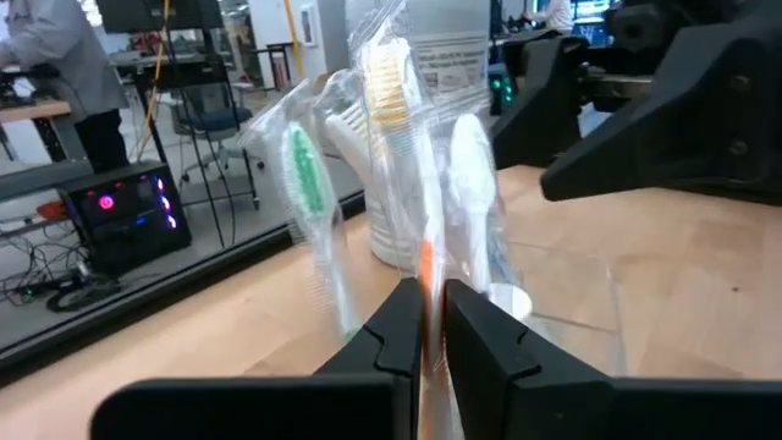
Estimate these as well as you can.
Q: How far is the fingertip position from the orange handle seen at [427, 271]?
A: I'd put it at 0.7 cm.
